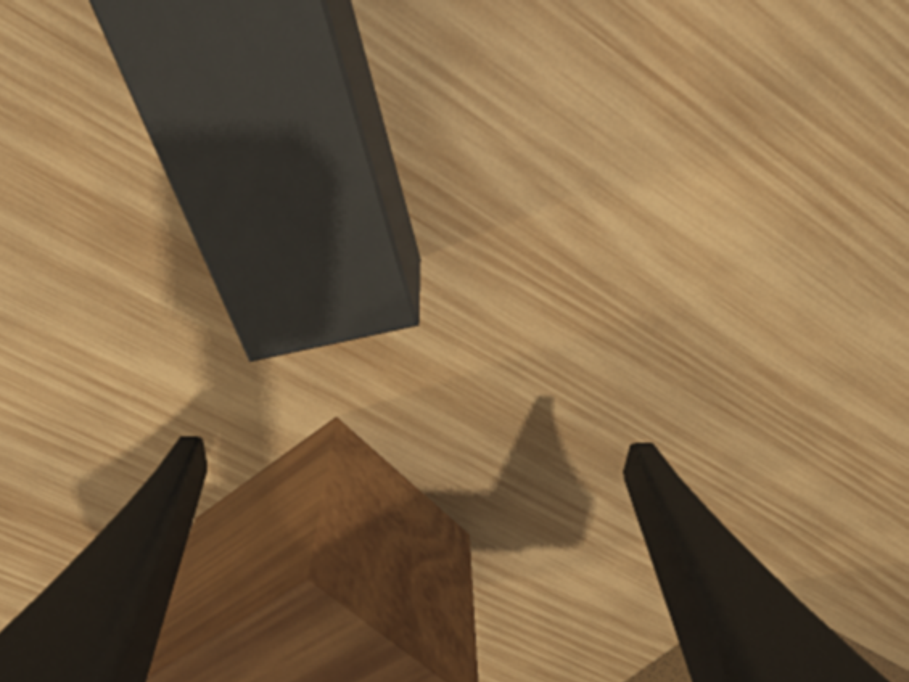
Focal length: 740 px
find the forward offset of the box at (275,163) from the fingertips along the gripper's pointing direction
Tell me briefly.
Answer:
2.1cm along the approach axis.
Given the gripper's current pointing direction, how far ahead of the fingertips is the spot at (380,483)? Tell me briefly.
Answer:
Looks like 4.0cm.
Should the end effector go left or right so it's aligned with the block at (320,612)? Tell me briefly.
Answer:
Left, I think.
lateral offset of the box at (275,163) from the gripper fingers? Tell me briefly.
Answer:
Best guess: 2.5cm to the left.
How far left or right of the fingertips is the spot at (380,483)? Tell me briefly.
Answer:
Looks like 0.8cm to the left.
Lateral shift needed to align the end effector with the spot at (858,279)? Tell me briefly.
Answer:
For the spot at (858,279): 10.6cm to the right.
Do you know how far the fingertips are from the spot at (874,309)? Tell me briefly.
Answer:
Something like 12.3cm.
